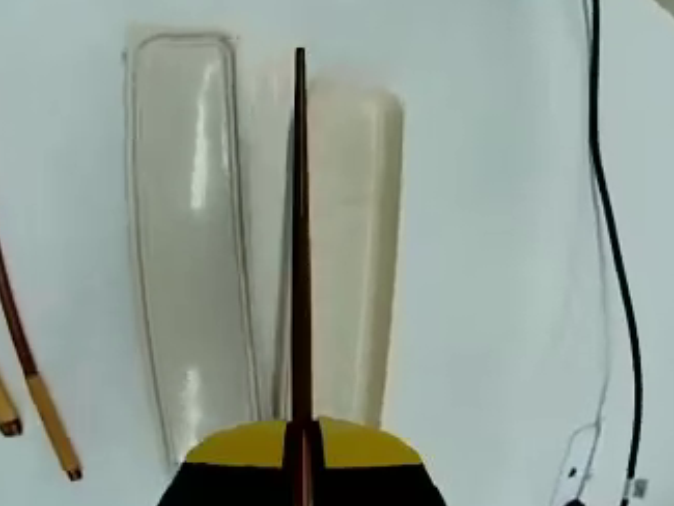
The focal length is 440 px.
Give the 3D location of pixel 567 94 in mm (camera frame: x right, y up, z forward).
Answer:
(180, 117, 289)

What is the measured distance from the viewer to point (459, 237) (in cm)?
25.5

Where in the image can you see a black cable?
(616, 262)

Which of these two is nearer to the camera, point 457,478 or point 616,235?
point 457,478

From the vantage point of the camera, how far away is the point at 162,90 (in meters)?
0.195

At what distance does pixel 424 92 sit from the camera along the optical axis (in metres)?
0.245

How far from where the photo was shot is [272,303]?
0.218 meters

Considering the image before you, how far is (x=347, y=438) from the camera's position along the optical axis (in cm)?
9.9

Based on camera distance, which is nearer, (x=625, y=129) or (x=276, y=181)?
(x=276, y=181)

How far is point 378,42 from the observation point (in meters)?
0.235

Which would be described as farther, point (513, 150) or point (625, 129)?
point (625, 129)

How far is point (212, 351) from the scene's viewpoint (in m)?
0.208

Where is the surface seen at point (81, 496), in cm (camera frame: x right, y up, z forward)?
(-13.6, -13.9, 18.6)

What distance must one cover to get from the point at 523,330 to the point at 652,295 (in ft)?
0.598

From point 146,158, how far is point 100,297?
7.2cm

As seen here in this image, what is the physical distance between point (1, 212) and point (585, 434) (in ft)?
1.449

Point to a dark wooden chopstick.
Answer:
(299, 301)

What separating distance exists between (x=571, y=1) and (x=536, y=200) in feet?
0.639

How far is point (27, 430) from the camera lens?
0.578 ft
